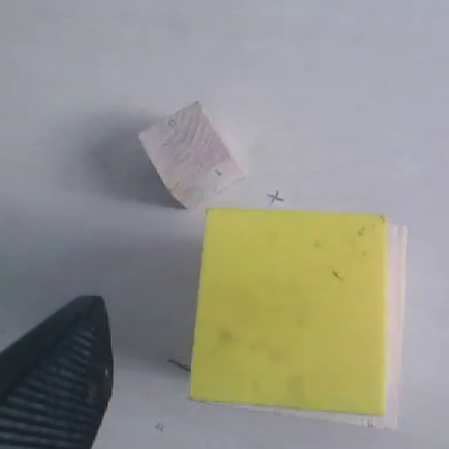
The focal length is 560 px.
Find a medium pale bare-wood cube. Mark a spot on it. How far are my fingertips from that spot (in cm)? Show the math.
Where the fingertips would meet: pixel (290, 333), depth ≈ 12.0 cm
Medium pale bare-wood cube: pixel (197, 167), depth ≈ 30.0 cm
Ahead = object depth - fingertip depth = 30.0 - 12.0 = 18.0 cm
Right of the fingertips ≈ -4.7 cm
Down from the fingertips ≈ -3.8 cm
Straight-line distance = √(ahead² + right² + down²) = √(18.0² + (-4.7)² + (-3.8)²) = 19.0 cm
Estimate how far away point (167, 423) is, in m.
0.30
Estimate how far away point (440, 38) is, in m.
0.35
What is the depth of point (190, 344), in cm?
31.4
